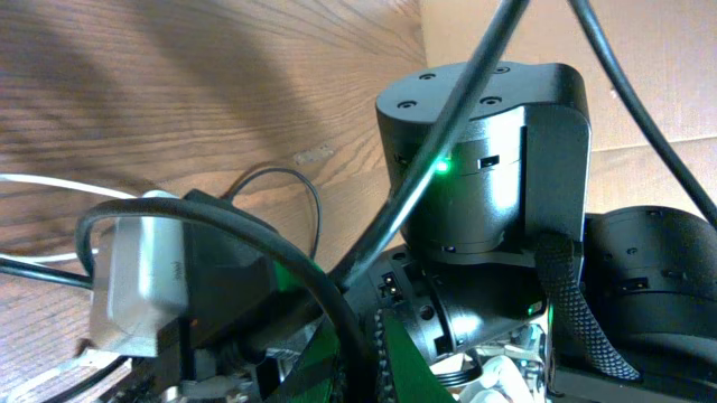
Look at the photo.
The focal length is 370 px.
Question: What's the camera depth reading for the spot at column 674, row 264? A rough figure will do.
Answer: 133mm

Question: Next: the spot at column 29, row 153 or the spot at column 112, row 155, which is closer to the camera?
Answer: the spot at column 29, row 153

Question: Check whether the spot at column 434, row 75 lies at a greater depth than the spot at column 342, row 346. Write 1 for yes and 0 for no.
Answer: 1

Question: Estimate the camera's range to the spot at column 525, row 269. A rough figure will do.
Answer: 156mm

